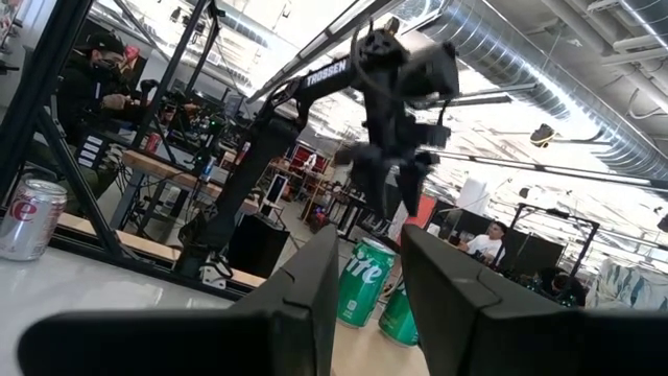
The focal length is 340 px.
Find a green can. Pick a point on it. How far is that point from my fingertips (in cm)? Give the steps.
Where the fingertips would meet: pixel (365, 245), depth ≈ 10.9 cm
Green can: pixel (365, 275), depth ≈ 47.8 cm
Ahead = object depth − fingertip depth = 47.8 − 10.9 = 36.9 cm
Right of the fingertips ≈ 3.6 cm
Down from the fingertips ≈ 10.6 cm
Straight-line distance = √(ahead² + right² + down²) = √(36.9² + 3.6² + 10.6²) = 38.6 cm
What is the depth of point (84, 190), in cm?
62.5
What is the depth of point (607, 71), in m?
3.050
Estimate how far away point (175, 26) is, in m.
4.762
